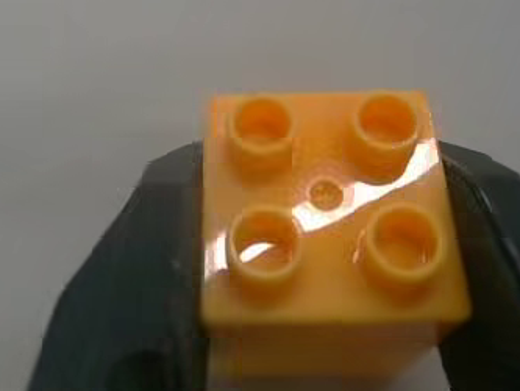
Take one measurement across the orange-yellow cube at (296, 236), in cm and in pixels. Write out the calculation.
True span ≈ 3.2 cm
Endpoints: (203, 239), (455, 232)
Span in the image = sqrt((455 - 203)^2 + (239 - 232)^2) = 252 px
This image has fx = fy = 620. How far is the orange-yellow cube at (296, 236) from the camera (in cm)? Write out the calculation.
Depth = focal length * true span / span in the image = 620 * 3.2 / 252 = 7.9 cm
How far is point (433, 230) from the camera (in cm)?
7.2
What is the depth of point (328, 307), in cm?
7.1
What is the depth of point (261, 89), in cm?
12.2
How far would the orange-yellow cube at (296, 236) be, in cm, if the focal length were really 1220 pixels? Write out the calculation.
Depth = focal length * true span / span in the image = 1220 * 3.2 / 252 = 15.5 cm
